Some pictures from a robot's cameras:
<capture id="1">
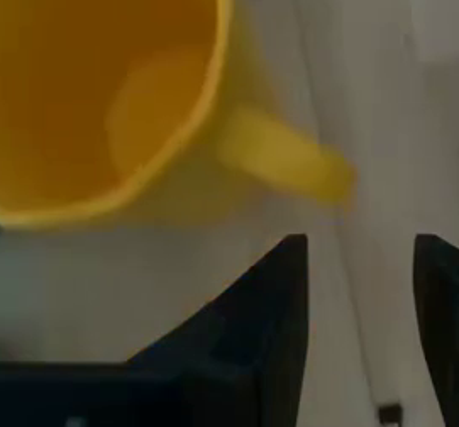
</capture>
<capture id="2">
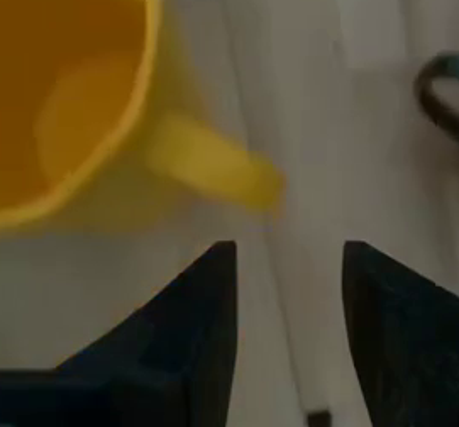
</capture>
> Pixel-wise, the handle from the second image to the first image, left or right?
right
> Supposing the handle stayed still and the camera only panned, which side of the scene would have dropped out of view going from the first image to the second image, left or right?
left
